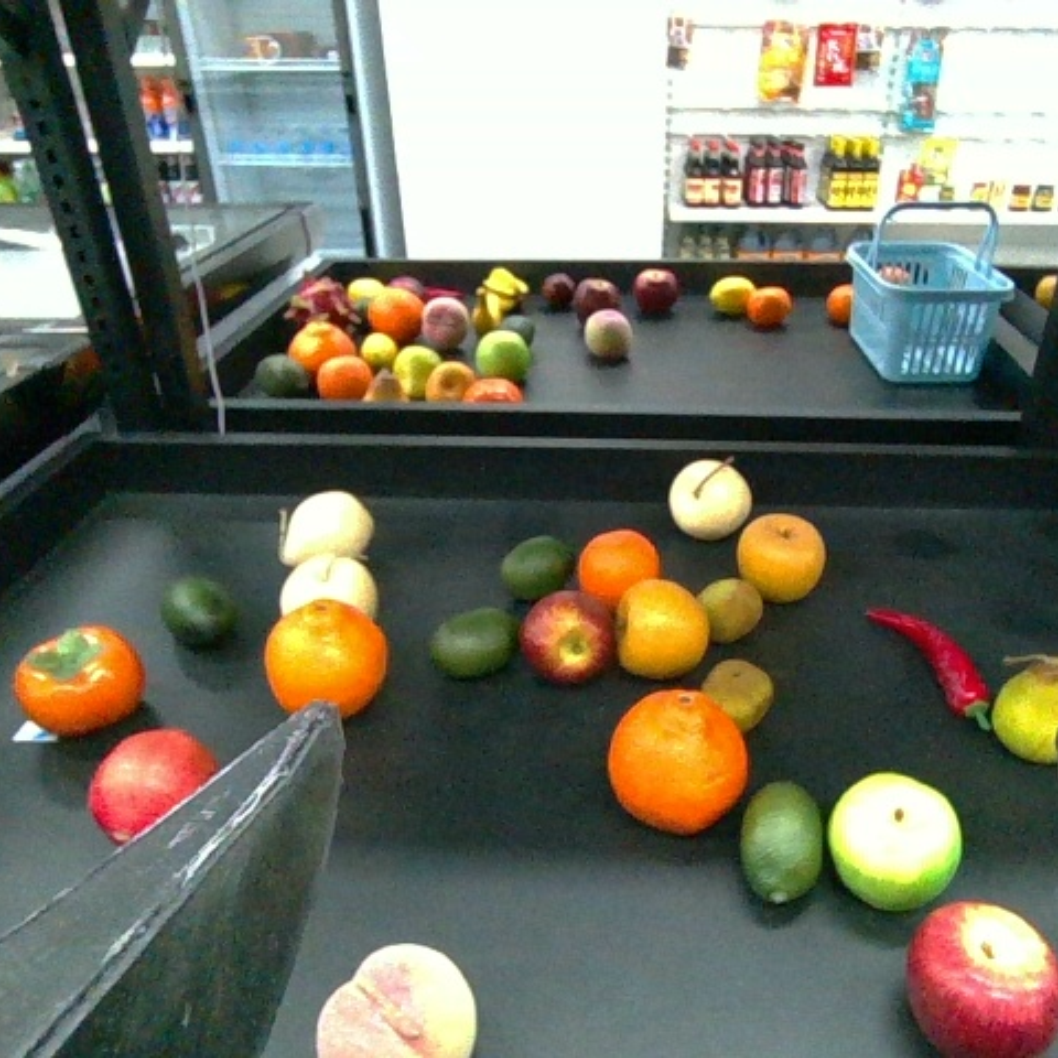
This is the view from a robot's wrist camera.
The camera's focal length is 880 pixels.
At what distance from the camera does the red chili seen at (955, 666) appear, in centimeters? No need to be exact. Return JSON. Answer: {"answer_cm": 73}
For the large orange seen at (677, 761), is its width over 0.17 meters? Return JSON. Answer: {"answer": false}
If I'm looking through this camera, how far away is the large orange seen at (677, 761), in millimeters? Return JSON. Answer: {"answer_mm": 587}
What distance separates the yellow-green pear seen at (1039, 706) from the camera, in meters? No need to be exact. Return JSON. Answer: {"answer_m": 0.65}
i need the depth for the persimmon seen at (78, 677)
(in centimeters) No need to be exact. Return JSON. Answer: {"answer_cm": 66}
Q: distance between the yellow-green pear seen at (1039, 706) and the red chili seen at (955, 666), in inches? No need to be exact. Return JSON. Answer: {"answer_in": 4}
